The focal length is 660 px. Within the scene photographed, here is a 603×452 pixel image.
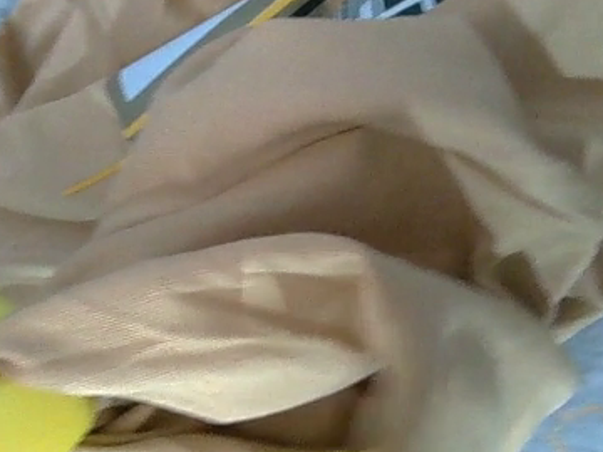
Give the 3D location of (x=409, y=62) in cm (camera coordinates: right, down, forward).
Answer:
(1.9, -2.9, 11.7)

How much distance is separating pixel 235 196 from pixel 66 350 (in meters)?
0.041

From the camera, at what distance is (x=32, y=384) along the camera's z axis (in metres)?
0.116

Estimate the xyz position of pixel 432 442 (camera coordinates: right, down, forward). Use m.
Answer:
(0.022, 0.036, 0.109)

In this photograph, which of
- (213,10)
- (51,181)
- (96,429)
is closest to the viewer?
(96,429)

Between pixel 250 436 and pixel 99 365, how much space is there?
1.30 inches

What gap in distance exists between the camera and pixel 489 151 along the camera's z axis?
4.58 inches

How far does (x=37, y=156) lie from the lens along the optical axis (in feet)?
0.861

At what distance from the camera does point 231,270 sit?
4.06 inches

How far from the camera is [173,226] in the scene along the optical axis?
0.402 ft

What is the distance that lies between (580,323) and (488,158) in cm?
5.4

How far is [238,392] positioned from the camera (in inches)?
4.29

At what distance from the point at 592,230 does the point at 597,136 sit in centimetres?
2.0

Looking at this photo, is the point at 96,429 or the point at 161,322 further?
the point at 96,429

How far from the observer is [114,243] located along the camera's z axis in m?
0.126

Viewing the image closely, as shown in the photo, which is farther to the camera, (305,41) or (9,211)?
(9,211)

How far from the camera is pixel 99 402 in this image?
129mm

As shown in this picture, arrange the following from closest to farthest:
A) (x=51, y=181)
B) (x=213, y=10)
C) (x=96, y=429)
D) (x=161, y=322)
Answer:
(x=161, y=322)
(x=96, y=429)
(x=213, y=10)
(x=51, y=181)

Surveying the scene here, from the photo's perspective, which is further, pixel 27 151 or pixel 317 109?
pixel 27 151

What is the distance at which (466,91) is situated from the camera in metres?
0.116

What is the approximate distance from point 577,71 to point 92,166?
6.92 inches

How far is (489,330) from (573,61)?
6.3 cm

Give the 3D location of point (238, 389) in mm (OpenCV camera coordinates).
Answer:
(-11, 27, 109)
